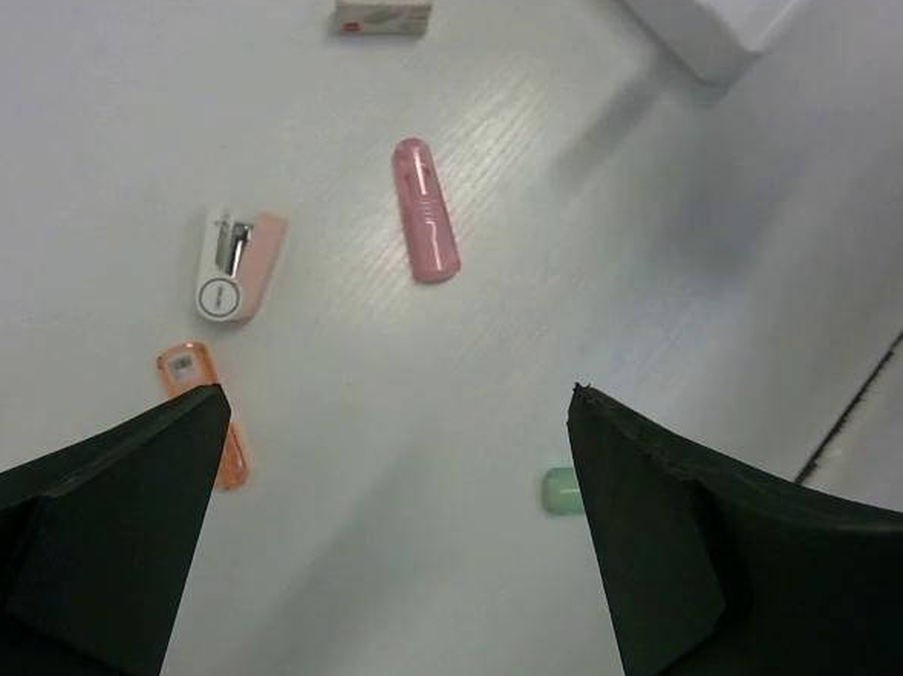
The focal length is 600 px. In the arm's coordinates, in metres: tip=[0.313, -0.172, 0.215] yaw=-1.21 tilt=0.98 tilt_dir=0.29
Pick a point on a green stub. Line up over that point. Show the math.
Green stub: pixel (560, 490)
Spot straight below the gripper: (371, 394)
Error right in the image ≈ 0.112 m
Error up in the image ≈ -0.057 m
Image right, in the arm's axes = (cos(yaw), sin(yaw)) = (cos(-1.21), sin(-1.21)) = (0.353, -0.936)
Image up, in the arm's axes = (-sin(yaw), cos(yaw)) = (0.936, 0.353)
Move = error right · image right + error up · image up = 0.112 · (0.353, -0.936) + (-0.057) · (0.936, 0.353) = (-0.014, -0.125) m
Goal = tip + move = (0.313, -0.172) + (-0.014, -0.125) = (0.299, -0.297) m
Length of the move = √((-0.014)² + (-0.125)²) = 0.126 m
Lined up before the move (within 0.02 m)? 0.126 ≥ 0.02, so no
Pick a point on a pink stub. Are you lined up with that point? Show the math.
Pink stub: pixel (427, 230)
Spot straight below the gripper: (371, 394)
Error right in the image ≈ 0.032 m
Error up in the image ≈ 0.095 m
Image right, in the arm's axes = (cos(yaw), sin(yaw)) = (cos(-1.21), sin(-1.21)) = (0.353, -0.936)
Image up, in the arm's axes = (-sin(yaw), cos(yaw)) = (0.936, 0.353)
Move = error right · image right + error up · image up = 0.032 · (0.353, -0.936) + 0.095 · (0.936, 0.353) = (0.100, 0.004) m
Goal = tip + move = (0.313, -0.172) + (0.100, 0.004) = (0.413, -0.168) m
Length of the move = √(0.100² + 0.004²) = 0.100 m
Lined up (within 0.02 m)? 0.100 ≥ 0.02, so no
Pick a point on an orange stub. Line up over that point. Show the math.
Orange stub: pixel (189, 366)
Spot straight below the gripper: (371, 394)
Error right in the image ≈ -0.100 m
Error up in the image ≈ 0.016 m
Image right, in the arm's axes = (cos(yaw), sin(yaw)) = (cos(-1.21), sin(-1.21)) = (0.353, -0.936)
Image up, in the arm's axes = (-sin(yaw), cos(yaw)) = (0.936, 0.353)
Move = error right · image right + error up · image up = -0.100 · (0.353, -0.936) + 0.016 · (0.936, 0.353) = (-0.020, 0.099) m
Goal = tip + move = (0.313, -0.172) + (-0.020, 0.099) = (0.293, -0.073) m
Length of the move = √((-0.020)² + 0.099²) = 0.101 m
Lined up before the move (within 0.02 m)? 0.101 ≥ 0.02, so no
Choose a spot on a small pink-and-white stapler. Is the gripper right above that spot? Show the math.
Small pink-and-white stapler: pixel (236, 260)
Spot straight below the gripper: (371, 394)
Error right in the image ≈ -0.073 m
Error up in the image ≈ 0.072 m
Image right, in the arm's axes = (cos(yaw), sin(yaw)) = (cos(-1.21), sin(-1.21)) = (0.353, -0.936)
Image up, in the arm's axes = (-sin(yaw), cos(yaw)) = (0.936, 0.353)
Move = error right · image right + error up · image up = -0.073 · (0.353, -0.936) + 0.072 · (0.936, 0.353) = (0.042, 0.094) m
Goal = tip + move = (0.313, -0.172) + (0.042, 0.094) = (0.355, -0.078) m
Length of the move = √(0.042² + 0.094²) = 0.103 m
Lined up (within 0.02 m)? 0.103 ≥ 0.02, so no
